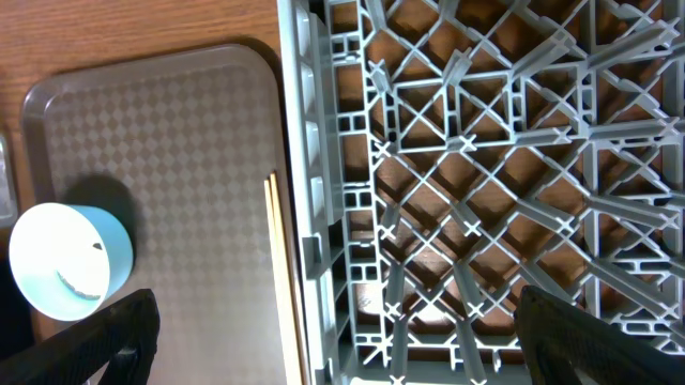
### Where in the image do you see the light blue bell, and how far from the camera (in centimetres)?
Not visible.

